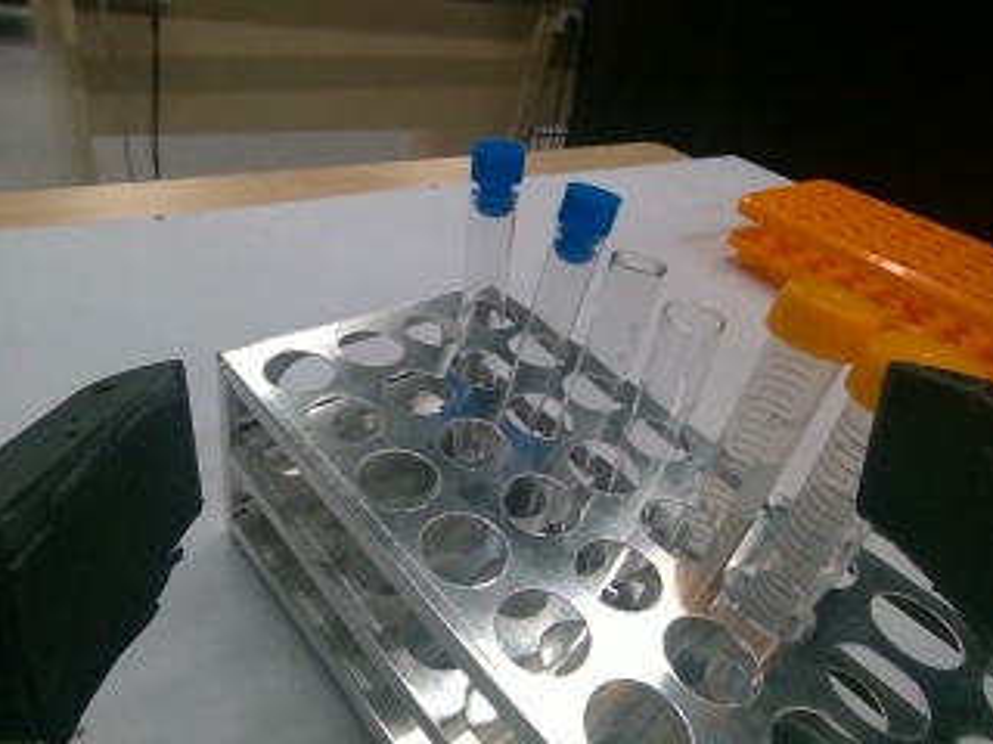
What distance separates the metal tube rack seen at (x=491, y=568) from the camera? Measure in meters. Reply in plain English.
Seen from the camera, the metal tube rack seen at (x=491, y=568) lies at a depth of 0.140 metres.

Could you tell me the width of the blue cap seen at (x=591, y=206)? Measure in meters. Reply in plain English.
To fit around the blue cap seen at (x=591, y=206), the fingers should spread 0.014 metres.

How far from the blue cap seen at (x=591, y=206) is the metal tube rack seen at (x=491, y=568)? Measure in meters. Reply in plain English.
From the metal tube rack seen at (x=491, y=568) to the blue cap seen at (x=591, y=206) it is 0.100 metres.

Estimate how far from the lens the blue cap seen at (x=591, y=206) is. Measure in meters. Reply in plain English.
The blue cap seen at (x=591, y=206) appears at a camera distance of 0.182 metres.

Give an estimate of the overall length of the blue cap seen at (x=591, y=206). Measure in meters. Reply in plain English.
The longest side of the blue cap seen at (x=591, y=206) is approximately 0.022 metres.

